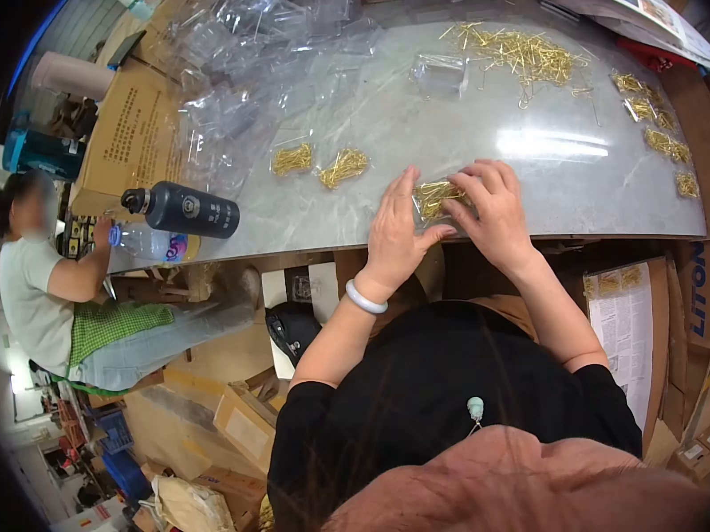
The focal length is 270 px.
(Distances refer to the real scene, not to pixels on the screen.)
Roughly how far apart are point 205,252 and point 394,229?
36.6 cm

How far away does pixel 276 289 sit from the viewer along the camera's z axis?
74.7 cm

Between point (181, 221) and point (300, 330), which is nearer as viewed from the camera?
point (181, 221)

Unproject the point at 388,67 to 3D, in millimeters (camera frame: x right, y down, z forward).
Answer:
(49, -346, 380)

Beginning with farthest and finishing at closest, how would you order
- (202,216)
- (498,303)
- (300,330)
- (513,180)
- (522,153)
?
(300,330) > (498,303) > (202,216) > (522,153) > (513,180)

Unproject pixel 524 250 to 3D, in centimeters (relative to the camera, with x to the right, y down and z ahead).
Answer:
(19.6, -1.9, 27.4)

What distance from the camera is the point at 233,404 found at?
78.4 cm

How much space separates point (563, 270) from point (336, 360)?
2.136 feet

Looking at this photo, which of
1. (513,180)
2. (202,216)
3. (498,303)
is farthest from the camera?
(498,303)

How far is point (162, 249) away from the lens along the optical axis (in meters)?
0.427

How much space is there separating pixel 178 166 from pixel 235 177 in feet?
0.445

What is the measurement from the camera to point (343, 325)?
0.348 m

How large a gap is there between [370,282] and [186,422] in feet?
6.277

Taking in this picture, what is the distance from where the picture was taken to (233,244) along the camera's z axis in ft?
1.492

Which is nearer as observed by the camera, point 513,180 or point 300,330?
point 513,180

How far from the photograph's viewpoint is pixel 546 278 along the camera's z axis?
27.5 cm

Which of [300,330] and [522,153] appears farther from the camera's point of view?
[300,330]

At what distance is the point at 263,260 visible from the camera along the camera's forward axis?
1.243m

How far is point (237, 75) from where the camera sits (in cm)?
42.9

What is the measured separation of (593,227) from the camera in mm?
280

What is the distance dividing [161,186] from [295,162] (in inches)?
8.35

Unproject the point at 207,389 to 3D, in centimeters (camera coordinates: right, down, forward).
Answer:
(-94.1, 75.4, 139.5)

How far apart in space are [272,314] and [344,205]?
427mm
